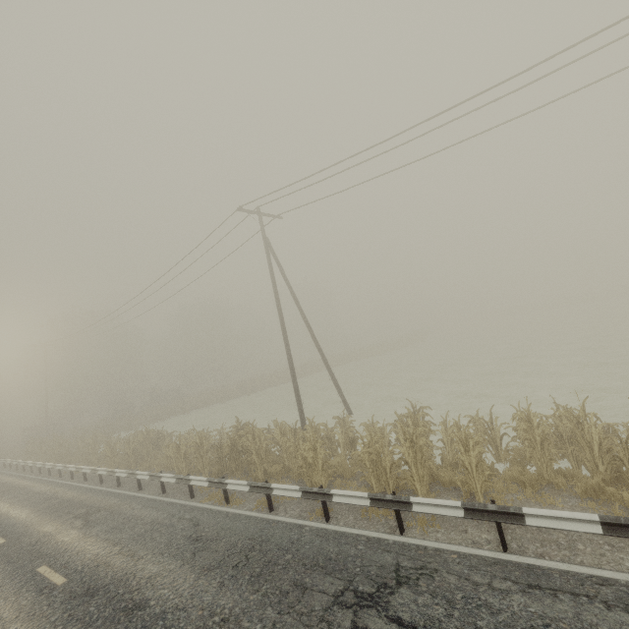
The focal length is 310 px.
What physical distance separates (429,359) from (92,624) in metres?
34.1

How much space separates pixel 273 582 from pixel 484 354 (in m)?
30.5

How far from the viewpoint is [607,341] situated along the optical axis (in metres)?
24.3

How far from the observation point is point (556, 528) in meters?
5.09

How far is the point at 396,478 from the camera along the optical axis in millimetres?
8461

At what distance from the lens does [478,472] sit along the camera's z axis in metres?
7.54

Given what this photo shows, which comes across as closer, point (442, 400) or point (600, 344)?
point (442, 400)

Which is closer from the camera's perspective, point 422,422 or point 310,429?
point 422,422

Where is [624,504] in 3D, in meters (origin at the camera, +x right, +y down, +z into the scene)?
(6.09, 3.74, 6.18)

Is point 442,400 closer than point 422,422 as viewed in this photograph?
No

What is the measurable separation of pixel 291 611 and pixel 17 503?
17.5 meters

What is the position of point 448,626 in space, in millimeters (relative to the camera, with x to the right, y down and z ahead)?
(1891, 4399, 4434)

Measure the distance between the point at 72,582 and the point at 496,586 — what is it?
30.7 ft

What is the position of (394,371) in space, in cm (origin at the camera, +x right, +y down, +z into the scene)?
(841, 594, 3303)

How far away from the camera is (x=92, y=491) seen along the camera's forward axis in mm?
14453

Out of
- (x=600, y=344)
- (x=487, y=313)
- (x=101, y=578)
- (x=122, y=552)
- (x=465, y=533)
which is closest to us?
(x=465, y=533)

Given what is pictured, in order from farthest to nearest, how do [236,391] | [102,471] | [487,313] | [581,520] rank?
[487,313] → [236,391] → [102,471] → [581,520]
